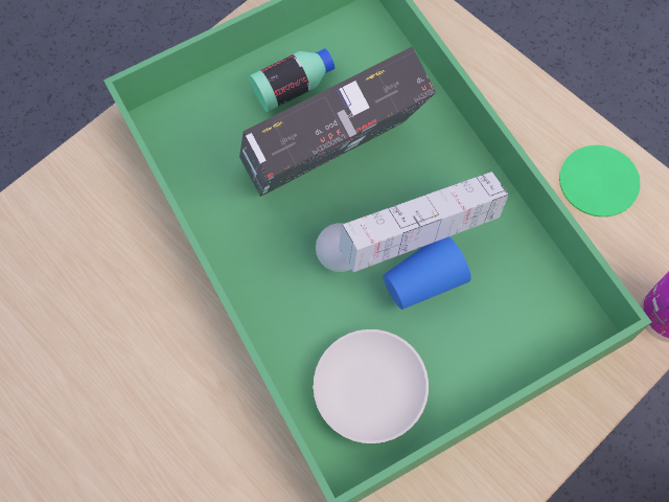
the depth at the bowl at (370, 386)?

959 millimetres

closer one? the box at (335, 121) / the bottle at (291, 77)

The box

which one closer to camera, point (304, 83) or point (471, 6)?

Point (304, 83)

